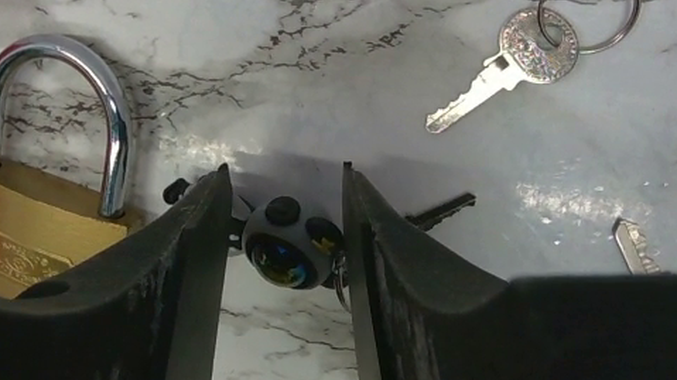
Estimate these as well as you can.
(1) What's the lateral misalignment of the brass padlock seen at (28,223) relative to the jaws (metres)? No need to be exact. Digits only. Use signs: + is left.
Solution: +0.08
